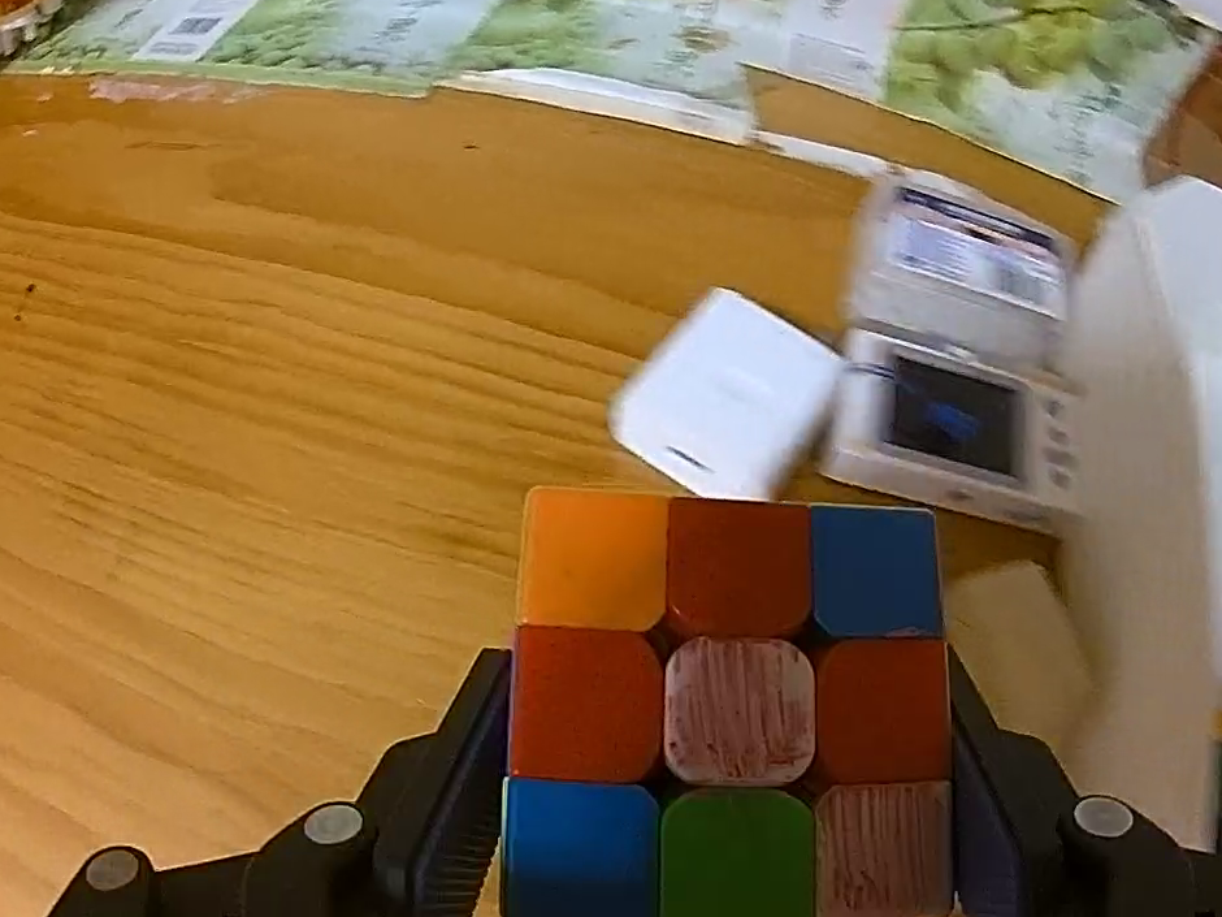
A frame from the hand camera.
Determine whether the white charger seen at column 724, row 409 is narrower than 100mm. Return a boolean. true
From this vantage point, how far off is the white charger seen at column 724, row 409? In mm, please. 238mm
